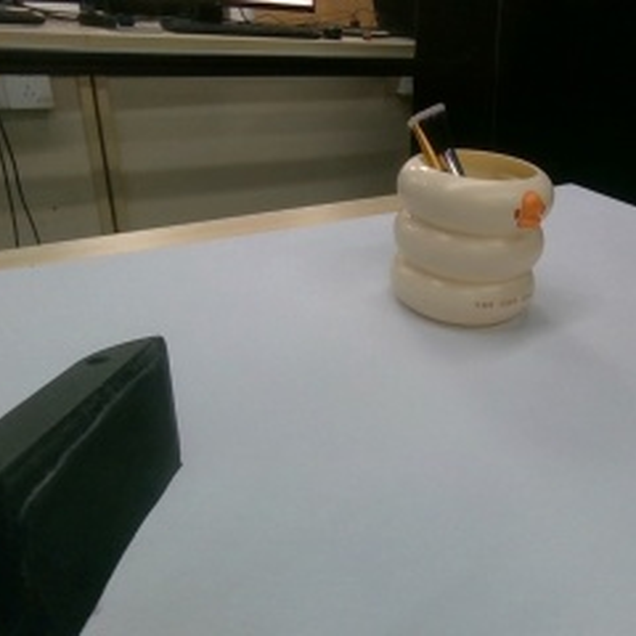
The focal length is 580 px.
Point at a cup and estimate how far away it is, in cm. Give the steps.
Pixel: (467, 218)
Opposite edges: (395, 232), (540, 241)
Size in the image = sqrt((540 - 395)**2 + (241 - 232)**2) = 145 px
True size ~ 9.3 cm
Distance from the camera = focal length * true size / size in the image = 580 * 9.3 / 145 = 37.2 cm
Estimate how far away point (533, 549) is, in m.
0.228
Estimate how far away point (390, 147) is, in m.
1.894
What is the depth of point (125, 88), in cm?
138.9
